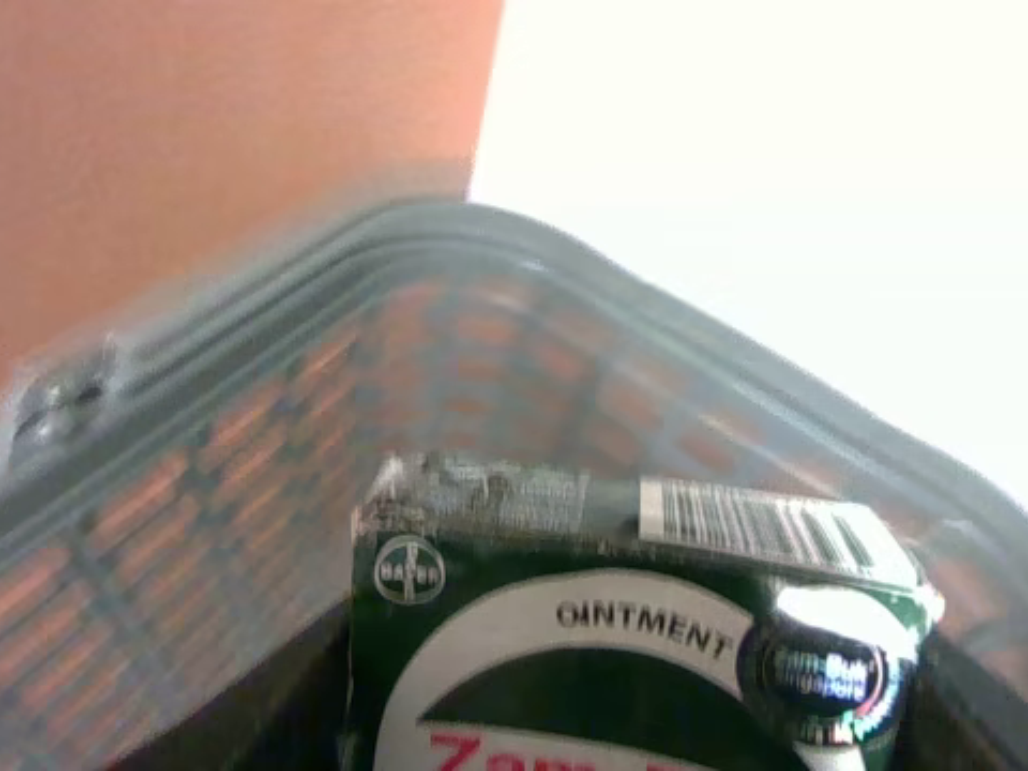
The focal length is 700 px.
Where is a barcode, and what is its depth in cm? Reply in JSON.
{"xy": [778, 527], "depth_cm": 7.7}
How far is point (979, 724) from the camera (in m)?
0.062
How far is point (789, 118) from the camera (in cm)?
48.7
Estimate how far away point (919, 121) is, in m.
0.450
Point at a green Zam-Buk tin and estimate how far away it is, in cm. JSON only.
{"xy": [645, 624], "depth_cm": 7.1}
